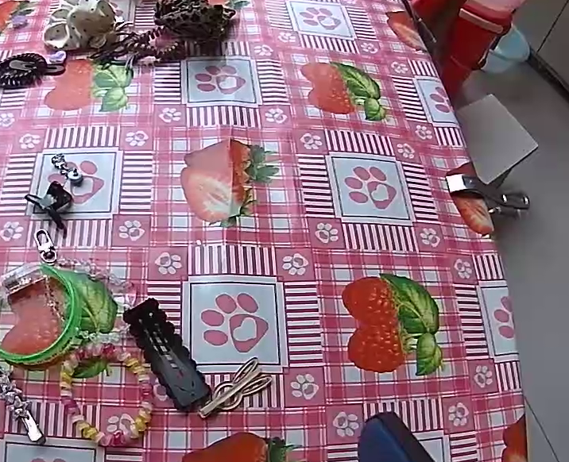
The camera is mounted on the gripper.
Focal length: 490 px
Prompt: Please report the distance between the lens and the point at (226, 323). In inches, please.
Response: ~14 in.

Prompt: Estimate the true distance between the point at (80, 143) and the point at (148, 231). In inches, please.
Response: ~4 in.

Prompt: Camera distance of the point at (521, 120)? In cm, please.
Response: ~146 cm.

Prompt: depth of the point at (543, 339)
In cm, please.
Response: ~109 cm.

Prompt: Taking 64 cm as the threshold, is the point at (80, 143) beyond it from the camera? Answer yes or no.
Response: No.

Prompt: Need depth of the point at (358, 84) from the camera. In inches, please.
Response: ~20 in.

